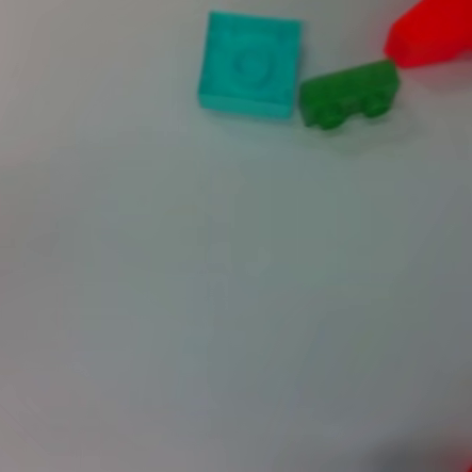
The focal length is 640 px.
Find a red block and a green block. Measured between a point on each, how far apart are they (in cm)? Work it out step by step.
Red block: at (444, 26), depth ≈ 21.6 cm
Green block: at (364, 90), depth ≈ 21.3 cm
Gap in the image plane ≈ 3.5 cm
Depth gap = 21.6 − 21.3 = 0.3 cm
Straight-line distance = √(gap in the image plane² + depth gap²) = √(3.5² + 0.3²) = 3.5 cm
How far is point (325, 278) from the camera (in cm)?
21.1
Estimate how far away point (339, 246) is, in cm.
21.3
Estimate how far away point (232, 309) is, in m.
0.21
